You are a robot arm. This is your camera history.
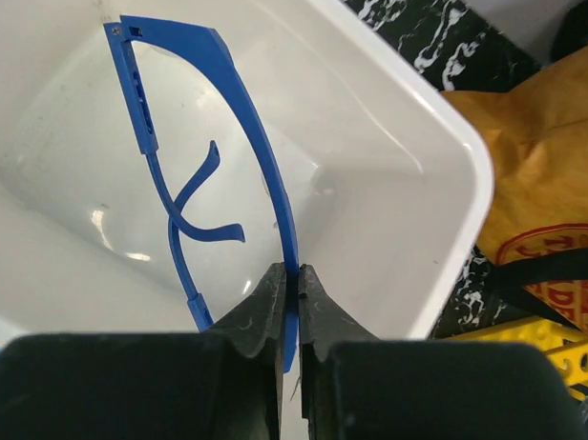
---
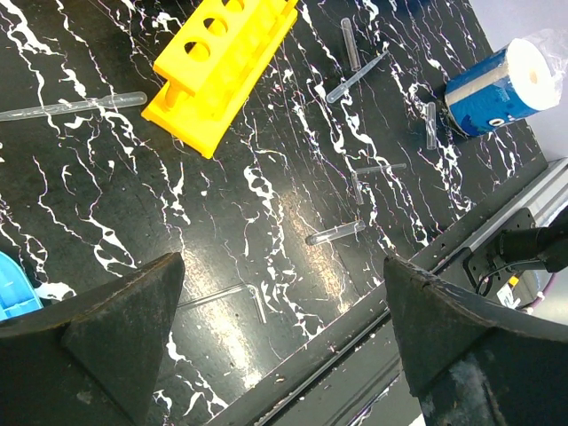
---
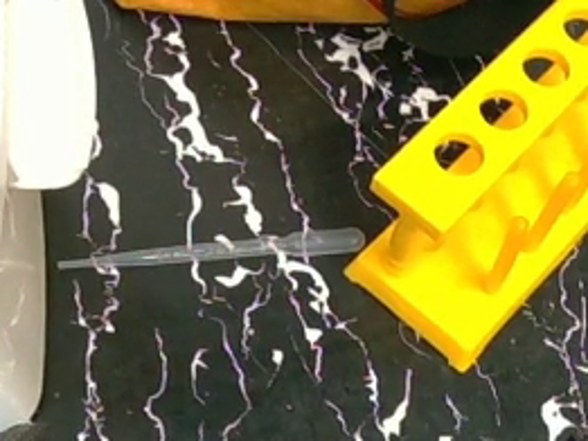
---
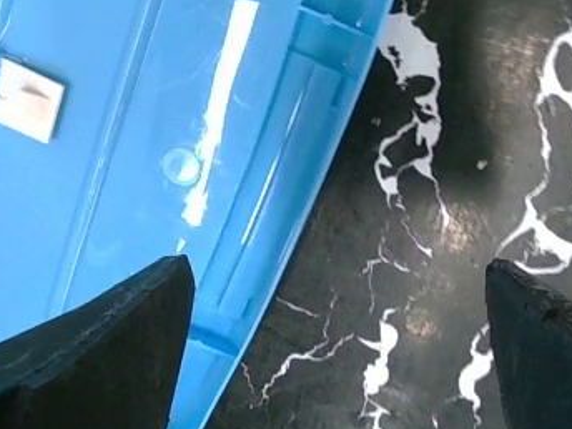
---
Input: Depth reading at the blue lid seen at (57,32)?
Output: Depth: 193 millimeters.
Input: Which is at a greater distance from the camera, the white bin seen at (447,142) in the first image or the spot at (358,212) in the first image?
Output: My answer is the spot at (358,212) in the first image.
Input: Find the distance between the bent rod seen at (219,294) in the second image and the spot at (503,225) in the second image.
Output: About 473 millimeters.
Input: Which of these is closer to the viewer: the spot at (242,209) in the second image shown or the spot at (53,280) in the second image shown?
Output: The spot at (53,280) in the second image shown, I think.
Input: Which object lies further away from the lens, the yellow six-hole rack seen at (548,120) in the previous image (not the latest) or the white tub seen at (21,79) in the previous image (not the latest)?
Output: The yellow six-hole rack is the more distant one.
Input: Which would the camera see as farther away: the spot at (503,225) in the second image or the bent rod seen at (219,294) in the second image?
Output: The spot at (503,225) in the second image is further.
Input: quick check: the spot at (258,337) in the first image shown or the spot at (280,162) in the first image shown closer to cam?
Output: The nearer one is the spot at (258,337) in the first image shown.
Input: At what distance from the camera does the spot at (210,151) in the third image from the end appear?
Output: 359 millimeters or so.
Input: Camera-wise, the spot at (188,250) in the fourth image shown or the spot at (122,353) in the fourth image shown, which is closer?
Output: The spot at (122,353) in the fourth image shown, it seems.
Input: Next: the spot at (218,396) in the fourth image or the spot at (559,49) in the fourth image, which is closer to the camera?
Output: The spot at (559,49) in the fourth image.
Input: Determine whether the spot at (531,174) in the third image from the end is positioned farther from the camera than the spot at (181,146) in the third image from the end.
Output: yes
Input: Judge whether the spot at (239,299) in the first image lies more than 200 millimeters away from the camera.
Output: yes
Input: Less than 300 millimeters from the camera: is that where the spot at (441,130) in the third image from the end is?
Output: no
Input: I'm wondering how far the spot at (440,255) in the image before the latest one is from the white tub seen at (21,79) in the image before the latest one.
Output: They're about 220 millimeters apart.
